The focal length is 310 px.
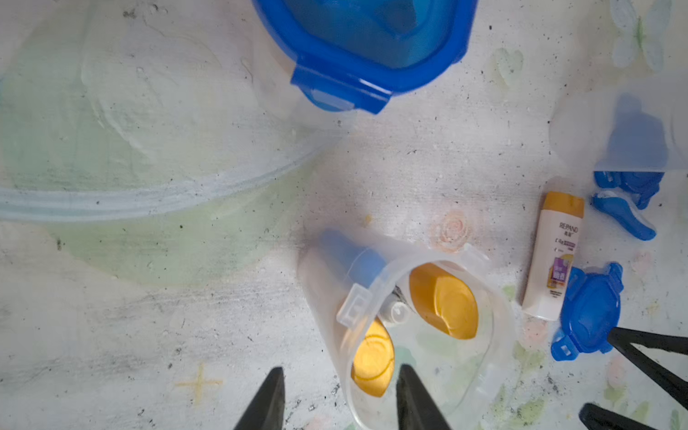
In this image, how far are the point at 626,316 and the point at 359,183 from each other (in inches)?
15.27

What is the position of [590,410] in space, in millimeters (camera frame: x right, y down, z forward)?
(168, 124, 210)

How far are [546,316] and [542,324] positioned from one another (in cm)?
4.3

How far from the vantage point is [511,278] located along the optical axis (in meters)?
0.320

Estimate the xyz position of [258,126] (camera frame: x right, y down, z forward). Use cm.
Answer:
(-6.4, -6.2, 22.9)

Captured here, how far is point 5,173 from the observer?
18.8 cm

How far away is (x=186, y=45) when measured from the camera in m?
0.210

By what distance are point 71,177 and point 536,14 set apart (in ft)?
1.341

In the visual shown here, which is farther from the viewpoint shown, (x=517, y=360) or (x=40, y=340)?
(x=517, y=360)

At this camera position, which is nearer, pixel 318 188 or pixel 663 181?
pixel 318 188

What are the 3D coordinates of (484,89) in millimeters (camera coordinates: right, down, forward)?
(132, -111, 287)

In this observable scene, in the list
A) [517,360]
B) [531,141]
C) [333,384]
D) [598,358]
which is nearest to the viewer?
[333,384]

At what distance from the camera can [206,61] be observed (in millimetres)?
215

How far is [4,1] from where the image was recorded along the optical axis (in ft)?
0.590

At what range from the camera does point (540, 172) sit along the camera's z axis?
317 millimetres

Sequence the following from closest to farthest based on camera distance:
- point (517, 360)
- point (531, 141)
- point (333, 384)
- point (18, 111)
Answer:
1. point (18, 111)
2. point (333, 384)
3. point (531, 141)
4. point (517, 360)

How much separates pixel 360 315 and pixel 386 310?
46 millimetres

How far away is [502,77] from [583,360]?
0.324 metres

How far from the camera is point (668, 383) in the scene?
0.824 ft

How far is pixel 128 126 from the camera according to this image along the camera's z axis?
204mm

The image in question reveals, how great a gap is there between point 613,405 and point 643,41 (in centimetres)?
41.3

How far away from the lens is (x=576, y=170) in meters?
0.333

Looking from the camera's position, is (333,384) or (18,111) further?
(333,384)
